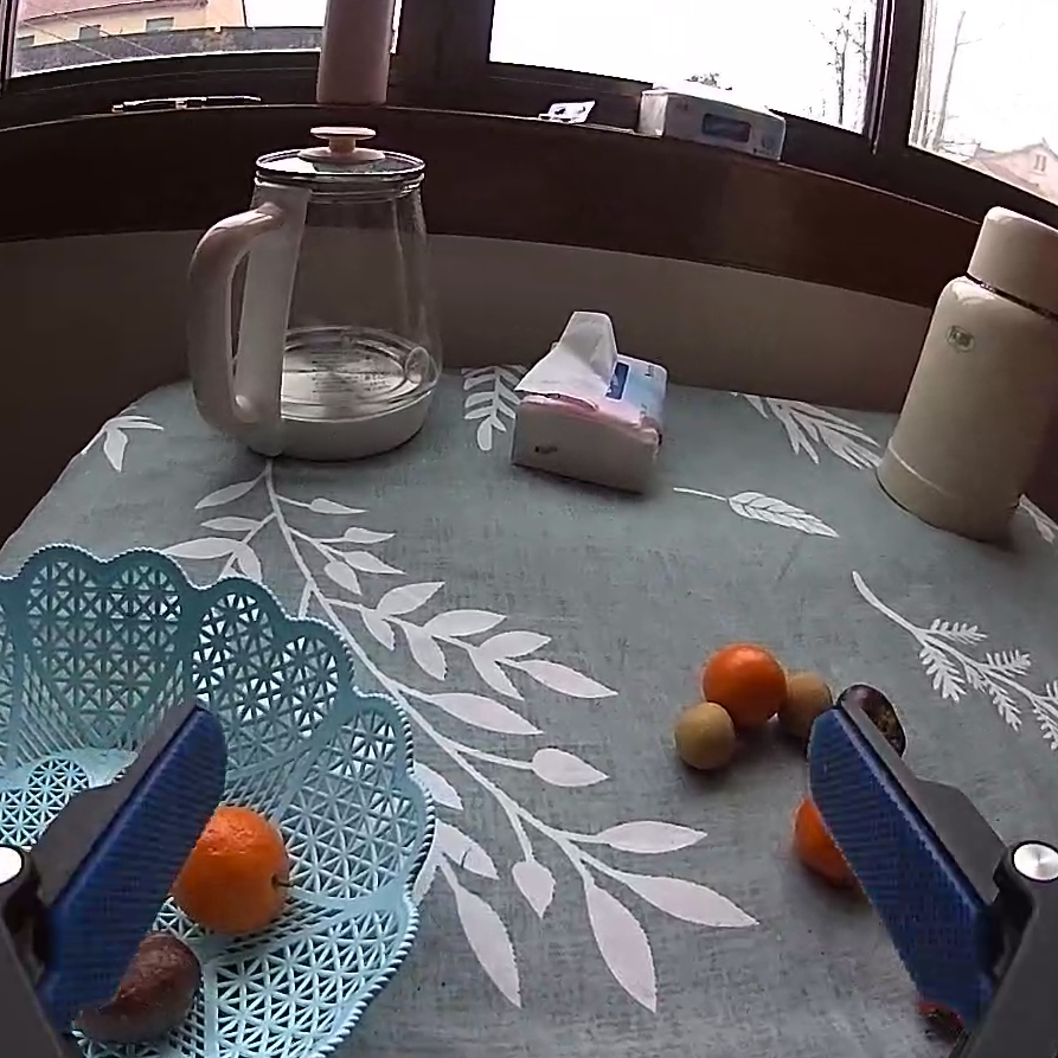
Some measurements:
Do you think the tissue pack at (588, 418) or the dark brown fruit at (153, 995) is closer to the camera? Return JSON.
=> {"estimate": "dark brown fruit"}
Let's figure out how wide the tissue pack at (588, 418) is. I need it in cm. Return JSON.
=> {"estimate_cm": 10}
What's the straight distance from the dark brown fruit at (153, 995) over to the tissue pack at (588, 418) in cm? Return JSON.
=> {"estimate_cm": 39}
